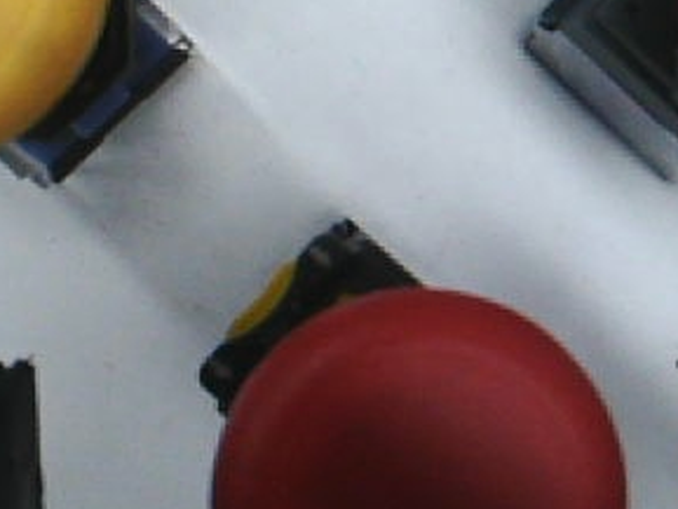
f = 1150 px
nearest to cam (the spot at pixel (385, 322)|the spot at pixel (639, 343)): spot at pixel (385, 322)
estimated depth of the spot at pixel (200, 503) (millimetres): 180
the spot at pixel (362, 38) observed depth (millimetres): 176
